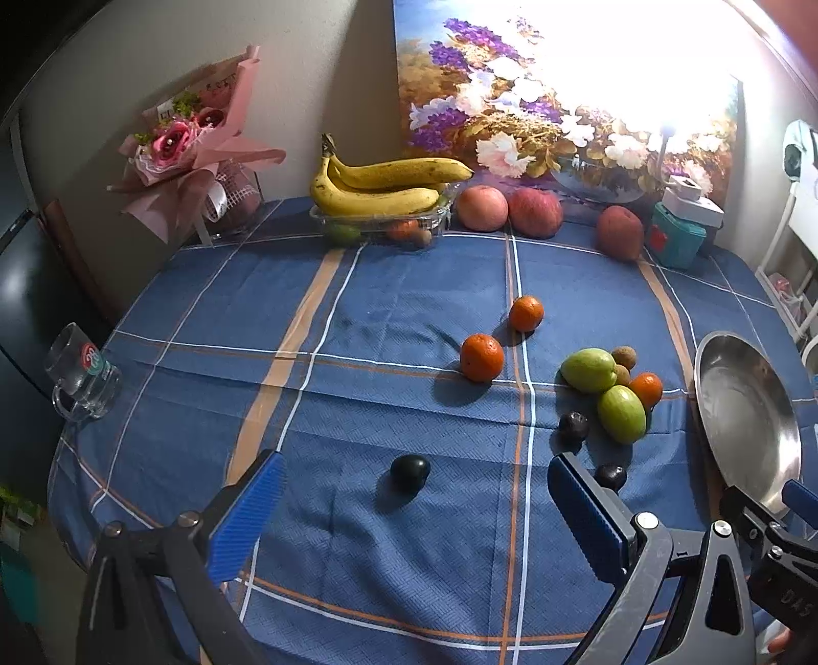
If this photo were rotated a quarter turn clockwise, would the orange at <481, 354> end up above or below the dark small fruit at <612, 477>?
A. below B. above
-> B
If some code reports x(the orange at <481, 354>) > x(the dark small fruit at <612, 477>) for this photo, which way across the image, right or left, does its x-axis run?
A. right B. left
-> B
